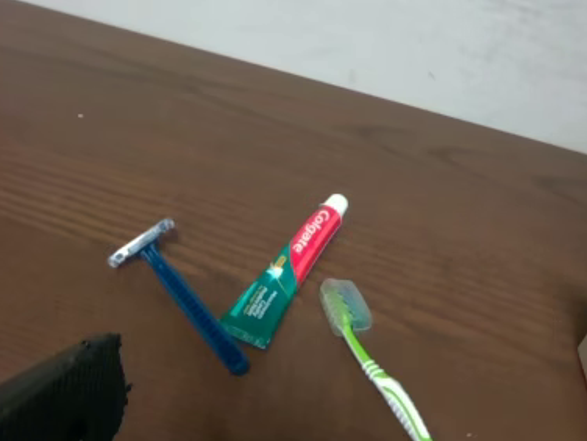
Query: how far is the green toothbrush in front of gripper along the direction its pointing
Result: approx. 18.0 centimeters
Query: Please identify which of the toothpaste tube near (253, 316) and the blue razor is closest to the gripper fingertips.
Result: the toothpaste tube
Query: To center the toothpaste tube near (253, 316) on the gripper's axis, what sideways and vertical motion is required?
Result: left by 5.9 centimeters, then down by 13.0 centimeters
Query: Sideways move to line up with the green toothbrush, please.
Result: left by 0.7 centimeters
